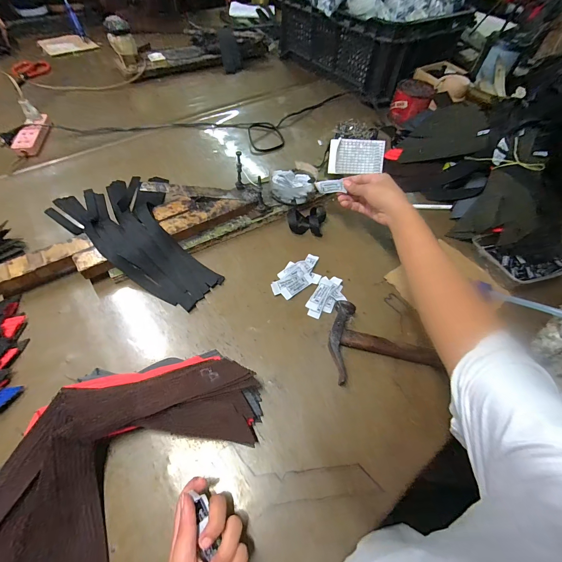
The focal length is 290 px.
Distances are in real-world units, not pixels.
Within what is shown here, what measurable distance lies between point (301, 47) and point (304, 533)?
4.212 feet

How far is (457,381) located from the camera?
0.994 feet

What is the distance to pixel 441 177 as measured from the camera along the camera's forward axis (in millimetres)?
671

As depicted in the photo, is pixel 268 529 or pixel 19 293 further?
pixel 19 293

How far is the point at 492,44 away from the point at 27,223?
3.874 feet

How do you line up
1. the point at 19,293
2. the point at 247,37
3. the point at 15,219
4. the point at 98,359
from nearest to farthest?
the point at 98,359 → the point at 19,293 → the point at 15,219 → the point at 247,37

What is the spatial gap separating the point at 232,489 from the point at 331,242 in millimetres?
412

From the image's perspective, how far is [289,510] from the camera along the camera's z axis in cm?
32.2

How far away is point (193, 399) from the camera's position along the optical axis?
0.352 m

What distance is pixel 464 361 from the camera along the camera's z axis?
30.4cm

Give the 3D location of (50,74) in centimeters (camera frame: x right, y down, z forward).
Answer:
(-79.4, -70.8, 99.1)

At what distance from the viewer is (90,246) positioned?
0.461 m

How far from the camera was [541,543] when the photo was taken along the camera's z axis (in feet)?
0.563

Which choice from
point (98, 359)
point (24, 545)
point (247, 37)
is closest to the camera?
point (24, 545)

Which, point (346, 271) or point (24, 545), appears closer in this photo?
point (24, 545)

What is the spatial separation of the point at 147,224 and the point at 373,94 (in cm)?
75.8

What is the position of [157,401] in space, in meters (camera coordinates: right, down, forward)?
(-0.147, 0.143, 0.343)

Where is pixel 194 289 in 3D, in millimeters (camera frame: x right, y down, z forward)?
(-142, 14, 470)

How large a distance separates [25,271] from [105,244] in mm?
114

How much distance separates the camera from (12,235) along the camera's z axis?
0.504 m

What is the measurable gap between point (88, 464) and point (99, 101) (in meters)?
1.047

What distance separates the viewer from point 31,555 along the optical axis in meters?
0.277
